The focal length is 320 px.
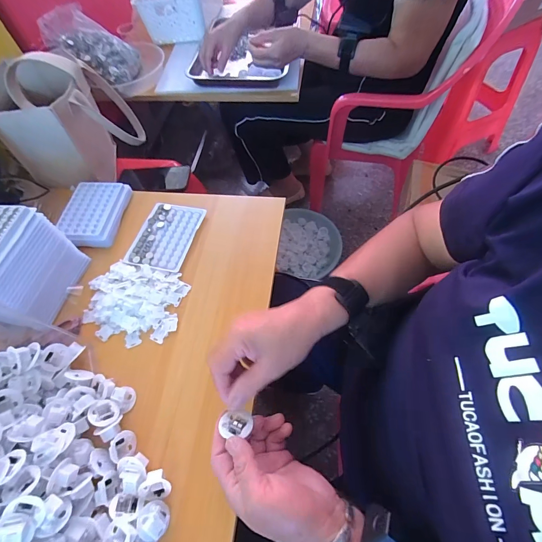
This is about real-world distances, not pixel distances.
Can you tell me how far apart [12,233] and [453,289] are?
504 millimetres

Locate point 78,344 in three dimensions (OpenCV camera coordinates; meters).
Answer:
(-0.253, 0.096, 0.421)

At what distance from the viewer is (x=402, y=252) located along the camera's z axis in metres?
0.386

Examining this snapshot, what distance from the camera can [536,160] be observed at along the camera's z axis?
0.227 metres

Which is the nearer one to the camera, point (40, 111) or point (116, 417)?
point (116, 417)

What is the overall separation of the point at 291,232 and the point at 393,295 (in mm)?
768

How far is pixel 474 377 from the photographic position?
0.222m

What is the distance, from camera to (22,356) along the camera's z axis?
36.2 centimetres

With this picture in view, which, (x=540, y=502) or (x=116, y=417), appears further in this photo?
(x=116, y=417)

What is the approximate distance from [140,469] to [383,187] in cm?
123.5

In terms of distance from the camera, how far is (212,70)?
79.6cm

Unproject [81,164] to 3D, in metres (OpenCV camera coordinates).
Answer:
(-0.346, -0.194, 0.583)

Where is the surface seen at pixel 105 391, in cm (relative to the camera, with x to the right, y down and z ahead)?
(-20.4, 14.8, 39.3)

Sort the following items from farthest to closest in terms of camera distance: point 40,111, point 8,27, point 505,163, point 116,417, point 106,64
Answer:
point 106,64 → point 8,27 → point 40,111 → point 116,417 → point 505,163

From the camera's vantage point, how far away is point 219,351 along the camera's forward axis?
1.038 feet

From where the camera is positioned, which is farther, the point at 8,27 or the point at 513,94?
the point at 513,94

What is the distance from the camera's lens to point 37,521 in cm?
29.2

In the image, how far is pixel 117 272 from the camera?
0.490m

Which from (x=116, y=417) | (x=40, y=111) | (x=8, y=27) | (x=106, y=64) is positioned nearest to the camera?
(x=116, y=417)

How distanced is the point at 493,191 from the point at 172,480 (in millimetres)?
424

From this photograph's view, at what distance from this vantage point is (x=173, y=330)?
17.40 inches

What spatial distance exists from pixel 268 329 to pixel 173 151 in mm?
1378

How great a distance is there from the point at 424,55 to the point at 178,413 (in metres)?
0.840
